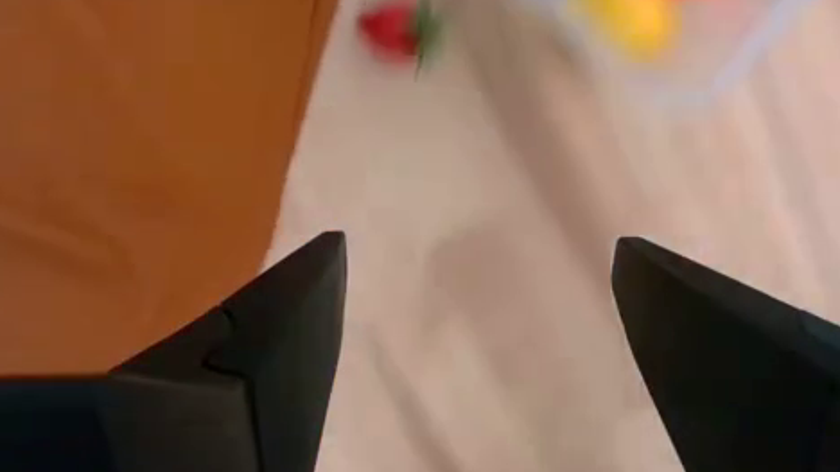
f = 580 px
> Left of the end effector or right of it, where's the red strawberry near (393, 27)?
left
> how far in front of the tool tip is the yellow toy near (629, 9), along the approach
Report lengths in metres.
0.180m
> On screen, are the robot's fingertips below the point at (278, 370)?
no
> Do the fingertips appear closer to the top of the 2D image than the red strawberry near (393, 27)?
no
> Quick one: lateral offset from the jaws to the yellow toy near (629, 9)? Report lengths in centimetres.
right 8.6cm
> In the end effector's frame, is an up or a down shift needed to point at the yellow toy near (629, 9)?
up
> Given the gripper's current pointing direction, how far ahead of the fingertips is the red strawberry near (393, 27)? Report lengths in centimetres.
18.7cm
